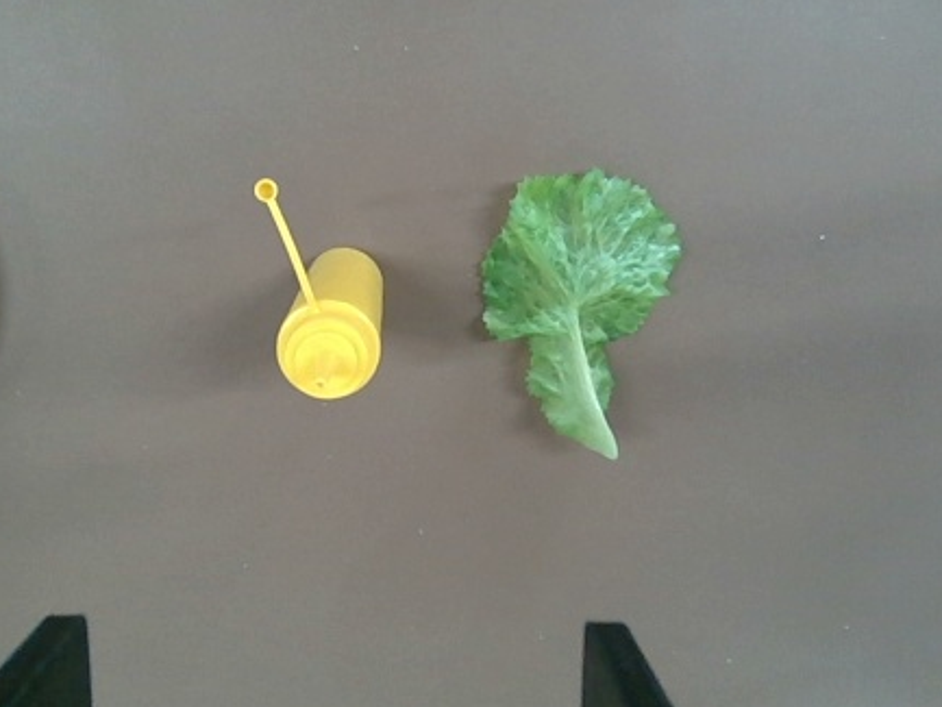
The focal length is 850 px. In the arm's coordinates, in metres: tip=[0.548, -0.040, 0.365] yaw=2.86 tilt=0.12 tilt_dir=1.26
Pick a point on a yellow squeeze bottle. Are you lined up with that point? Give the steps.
Yellow squeeze bottle: at (329, 336)
Going straight down, the gripper lands at: (371, 351)
Gap right in the picture ≈ -0.018 m
Gap up in the picture ≈ 0.008 m
Picture right, in the arm's axes = (cos(yaw), sin(yaw)) = (cos(2.86), sin(2.86)) = (-0.961, 0.278)
Picture up, in the arm's axes = (-sin(yaw), cos(yaw)) = (-0.278, -0.961)
Move = gap right * picture right + gap up * picture up = -0.018 * (-0.961, 0.278) + 0.008 * (-0.278, -0.961) = (0.015, -0.013) m
Target = tip + move = (0.548, -0.040) + (0.015, -0.013) = (0.563, -0.053) m
Length of the move = sqrt(0.015^2 + (-0.013)^2) = 0.01985 m
Lined up (within 0.02 m)? 0.01985 < 0.02, so yes
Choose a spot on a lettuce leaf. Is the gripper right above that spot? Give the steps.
Lettuce leaf: at (584, 253)
Going straight down, the gripper lands at: (371, 351)
Gap right in the picture ≈ 0.123 m
Gap up in the picture ≈ 0.024 m
Picture right, in the arm's axes = (cos(yaw), sin(yaw)) = (cos(2.86), sin(2.86)) = (-0.961, 0.278)
Picture up, in the arm's axes = (-sin(yaw), cos(yaw)) = (-0.278, -0.961)
Move = gap right * picture right + gap up * picture up = 0.123 * (-0.961, 0.278) + 0.024 * (-0.278, -0.961) = (-0.125, 0.011) m
Target = tip + move = (0.548, -0.040) + (-0.125, 0.011) = (0.423, -0.029) m
Length of the move = sqrt((-0.125)^2 + 0.011^2) = 0.125 m
Lined up (within 0.02 m)? 0.125 >= 0.02, so no
